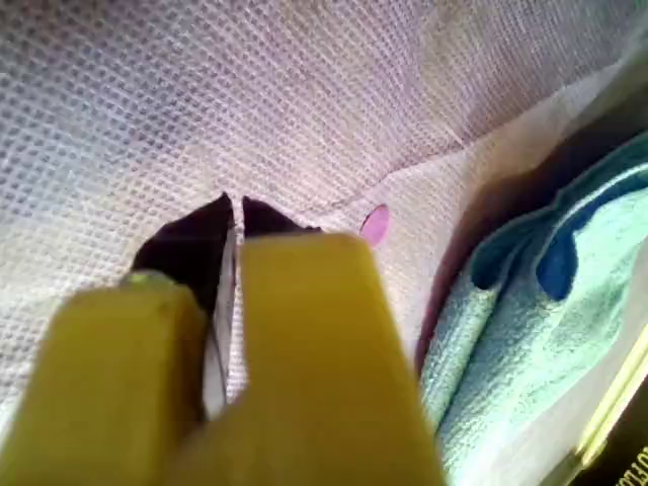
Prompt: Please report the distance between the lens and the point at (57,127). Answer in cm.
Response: Looks like 7.6 cm.

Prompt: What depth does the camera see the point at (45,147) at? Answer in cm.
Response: 7.7 cm from the camera.

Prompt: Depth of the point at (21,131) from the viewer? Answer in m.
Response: That's 0.074 m.

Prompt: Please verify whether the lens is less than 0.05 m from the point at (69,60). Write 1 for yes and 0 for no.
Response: 0

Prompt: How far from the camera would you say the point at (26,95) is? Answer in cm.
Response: The camera is 7.2 cm from the point at (26,95).

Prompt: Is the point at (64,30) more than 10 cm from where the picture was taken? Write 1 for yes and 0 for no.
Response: 0

